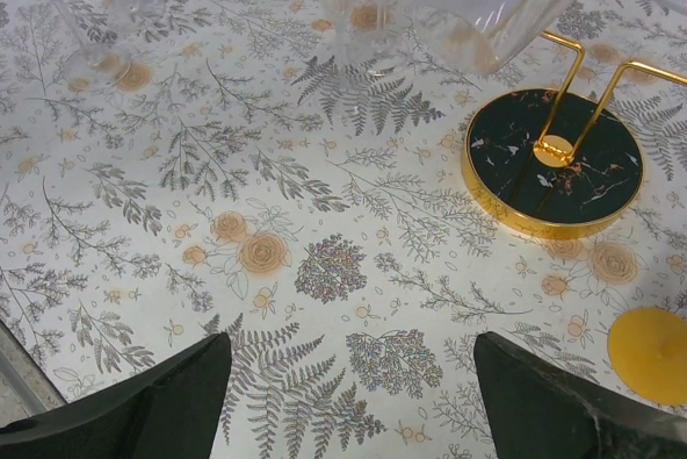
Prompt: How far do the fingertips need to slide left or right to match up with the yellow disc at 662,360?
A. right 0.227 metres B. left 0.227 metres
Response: A.

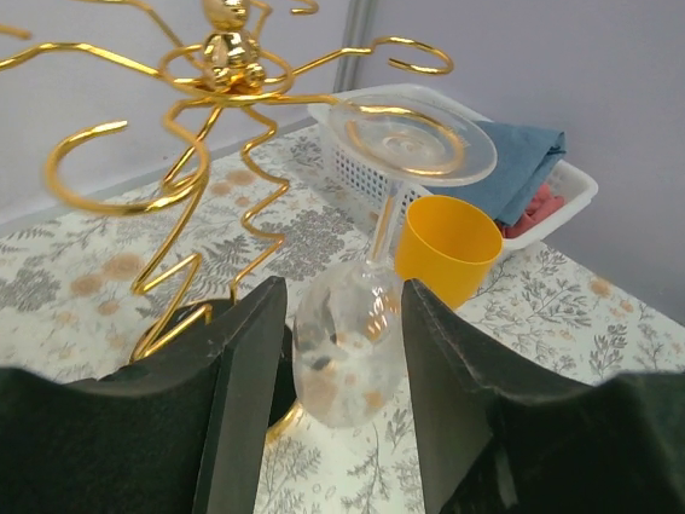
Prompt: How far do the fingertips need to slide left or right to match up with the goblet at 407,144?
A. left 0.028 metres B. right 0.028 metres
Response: B.

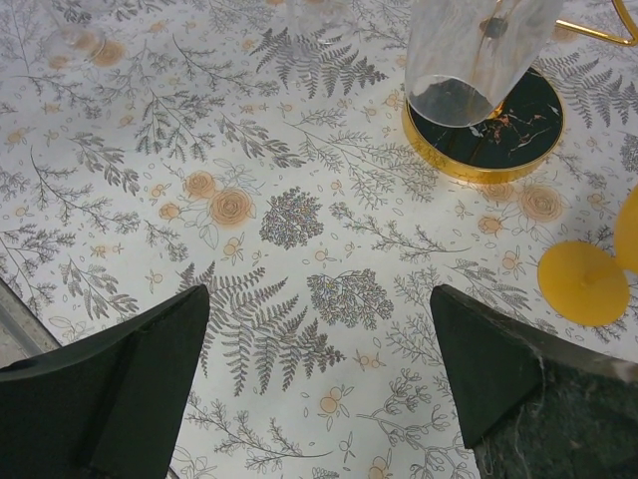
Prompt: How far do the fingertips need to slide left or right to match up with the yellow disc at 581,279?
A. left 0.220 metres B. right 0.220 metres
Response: B.

